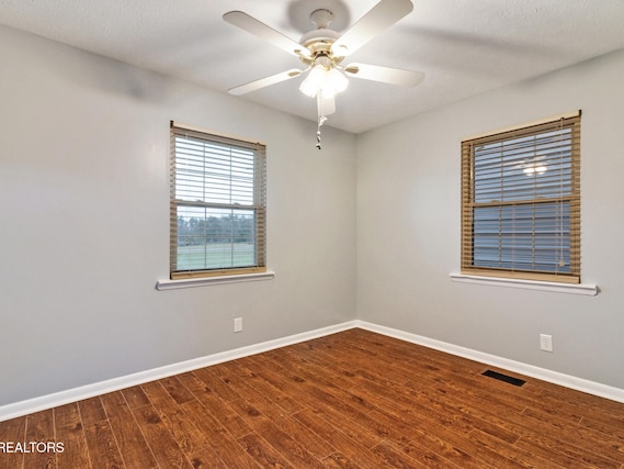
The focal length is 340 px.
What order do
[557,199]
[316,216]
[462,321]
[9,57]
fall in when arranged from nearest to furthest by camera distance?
[9,57], [557,199], [462,321], [316,216]

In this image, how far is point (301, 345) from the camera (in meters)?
3.56

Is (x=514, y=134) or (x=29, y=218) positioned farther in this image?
(x=514, y=134)

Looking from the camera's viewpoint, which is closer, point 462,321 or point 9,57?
point 9,57

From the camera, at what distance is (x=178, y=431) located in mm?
2023

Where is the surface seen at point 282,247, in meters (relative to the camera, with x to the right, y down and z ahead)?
(-0.31, 0.14, 3.58)

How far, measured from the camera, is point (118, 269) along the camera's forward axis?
258cm

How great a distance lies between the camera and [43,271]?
2.29m

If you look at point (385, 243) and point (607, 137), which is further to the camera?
point (385, 243)

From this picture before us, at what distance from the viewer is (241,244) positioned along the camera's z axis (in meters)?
3.32

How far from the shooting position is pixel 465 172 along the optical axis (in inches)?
129

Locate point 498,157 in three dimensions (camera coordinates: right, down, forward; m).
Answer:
(1.68, -0.69, 3.07)

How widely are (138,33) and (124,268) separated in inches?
63.9

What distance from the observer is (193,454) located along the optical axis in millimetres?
1817

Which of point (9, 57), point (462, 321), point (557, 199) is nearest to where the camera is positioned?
point (9, 57)

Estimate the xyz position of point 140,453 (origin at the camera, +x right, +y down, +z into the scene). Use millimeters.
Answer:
(-902, 1151, 1823)

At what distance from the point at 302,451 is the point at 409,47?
8.53 ft

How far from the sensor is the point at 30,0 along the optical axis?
1932mm

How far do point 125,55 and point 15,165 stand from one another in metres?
1.05

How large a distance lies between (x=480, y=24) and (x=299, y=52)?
1147mm

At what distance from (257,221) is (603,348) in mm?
2965

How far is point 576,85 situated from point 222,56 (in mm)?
2654

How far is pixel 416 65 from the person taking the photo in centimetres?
259
